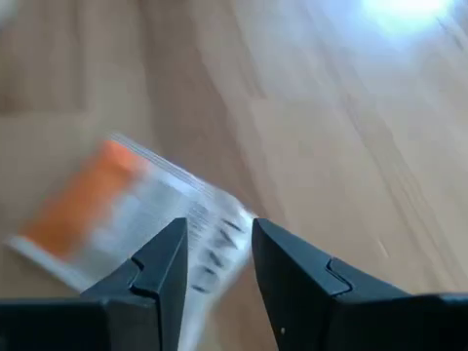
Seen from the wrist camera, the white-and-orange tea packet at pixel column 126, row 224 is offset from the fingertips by 3.8 cm to the left.
